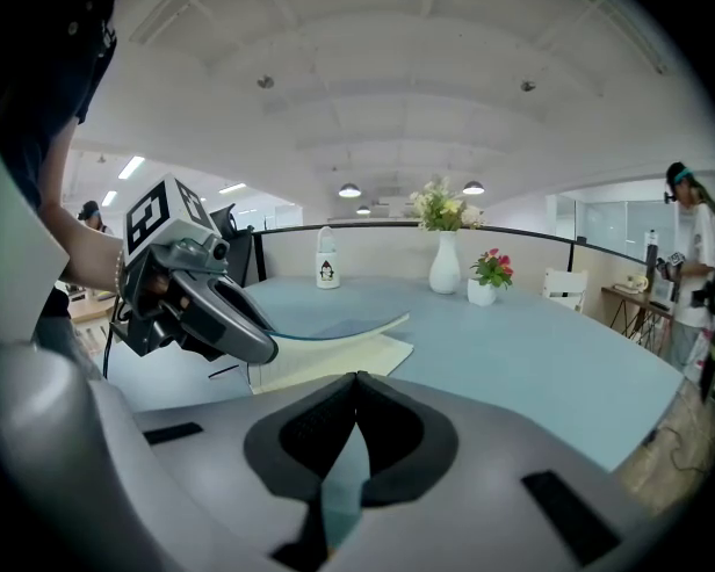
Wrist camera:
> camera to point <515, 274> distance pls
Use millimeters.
Roughly 695 mm.
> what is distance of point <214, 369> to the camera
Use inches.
Roughly 7.7 in.
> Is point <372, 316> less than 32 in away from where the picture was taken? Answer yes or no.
Yes.
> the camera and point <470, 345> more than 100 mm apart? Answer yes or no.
Yes.
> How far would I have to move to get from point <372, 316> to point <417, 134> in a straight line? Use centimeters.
Roughly 452.6 cm.
